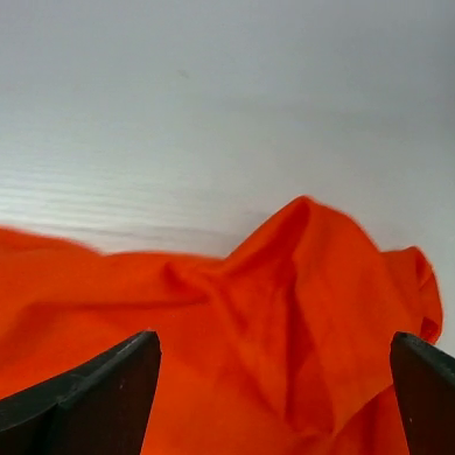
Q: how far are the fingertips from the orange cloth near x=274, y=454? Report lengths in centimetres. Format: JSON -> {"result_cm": 14.0}
